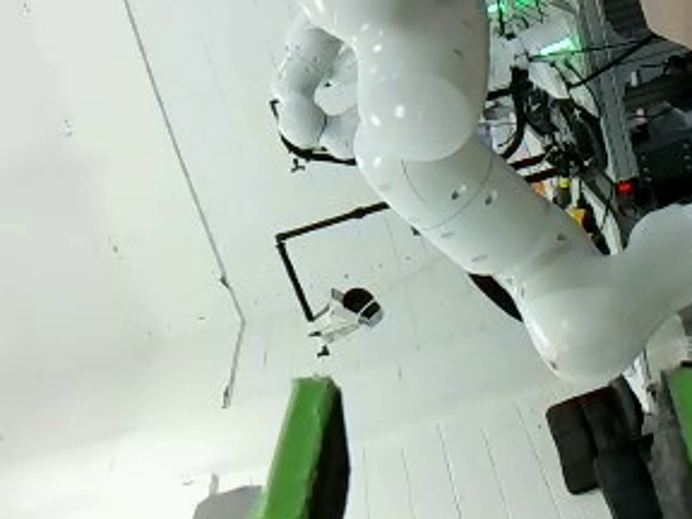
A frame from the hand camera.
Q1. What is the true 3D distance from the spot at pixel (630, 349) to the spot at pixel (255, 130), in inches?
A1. The distance of the spot at pixel (630, 349) from the spot at pixel (255, 130) is about 160.4in.

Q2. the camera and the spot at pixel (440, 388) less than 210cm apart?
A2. No.

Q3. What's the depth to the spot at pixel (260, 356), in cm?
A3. The spot at pixel (260, 356) appears at a camera distance of 523.1cm.

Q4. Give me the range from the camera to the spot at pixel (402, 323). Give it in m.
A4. In camera coordinates, the spot at pixel (402, 323) has a depth of 5.033m.

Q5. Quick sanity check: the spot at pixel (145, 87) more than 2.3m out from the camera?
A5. Yes.

